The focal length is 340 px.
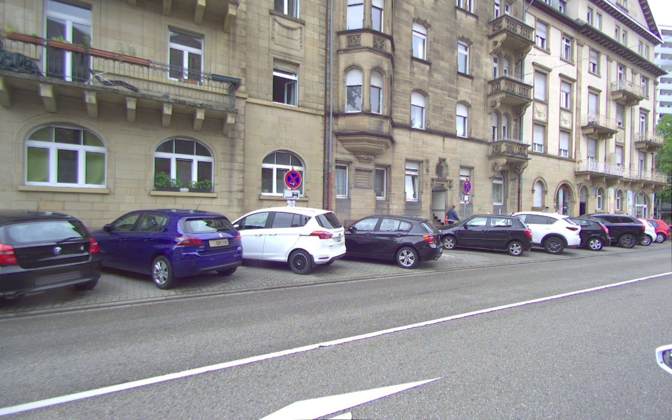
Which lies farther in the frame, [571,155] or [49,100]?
[571,155]

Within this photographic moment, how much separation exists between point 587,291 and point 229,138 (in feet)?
38.4

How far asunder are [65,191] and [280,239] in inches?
283

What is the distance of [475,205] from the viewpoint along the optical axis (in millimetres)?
21054

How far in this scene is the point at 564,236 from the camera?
46.7ft

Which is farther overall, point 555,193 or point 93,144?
point 555,193

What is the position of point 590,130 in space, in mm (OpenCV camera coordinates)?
(20126, -6253, 27463)

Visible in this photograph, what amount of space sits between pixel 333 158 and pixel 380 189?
3410 mm

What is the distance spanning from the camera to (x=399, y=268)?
939cm

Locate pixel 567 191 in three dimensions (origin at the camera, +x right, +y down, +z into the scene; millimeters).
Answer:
(18080, -1575, 27227)

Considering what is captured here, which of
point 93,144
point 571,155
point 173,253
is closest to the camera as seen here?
point 173,253

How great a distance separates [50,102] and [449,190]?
706 inches

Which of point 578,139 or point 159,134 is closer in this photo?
point 159,134

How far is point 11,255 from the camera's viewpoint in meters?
5.08

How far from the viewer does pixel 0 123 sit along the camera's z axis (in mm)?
9688

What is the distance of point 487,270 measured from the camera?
9511mm

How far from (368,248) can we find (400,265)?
3.44 feet

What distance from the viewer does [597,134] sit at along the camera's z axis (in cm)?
2898

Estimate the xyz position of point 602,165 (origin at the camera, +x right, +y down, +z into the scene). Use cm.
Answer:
(2138, -363, 2786)

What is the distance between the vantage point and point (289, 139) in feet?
48.1

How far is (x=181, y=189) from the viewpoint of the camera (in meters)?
12.3

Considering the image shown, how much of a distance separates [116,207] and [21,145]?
2.89 metres

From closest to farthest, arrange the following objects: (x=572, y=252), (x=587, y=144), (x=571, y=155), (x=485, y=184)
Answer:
(x=572, y=252)
(x=485, y=184)
(x=571, y=155)
(x=587, y=144)
